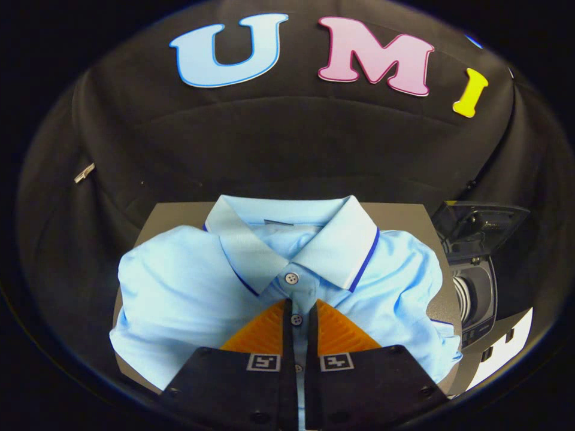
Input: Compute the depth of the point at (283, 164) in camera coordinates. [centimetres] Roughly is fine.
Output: about 66 cm
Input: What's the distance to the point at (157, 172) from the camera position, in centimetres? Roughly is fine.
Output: about 61 cm
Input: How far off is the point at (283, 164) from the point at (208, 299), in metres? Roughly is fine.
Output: about 0.59 m
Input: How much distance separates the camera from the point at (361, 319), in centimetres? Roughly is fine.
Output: about 12 cm
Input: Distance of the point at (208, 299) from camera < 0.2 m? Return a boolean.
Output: true
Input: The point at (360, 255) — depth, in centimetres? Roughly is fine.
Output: about 15 cm
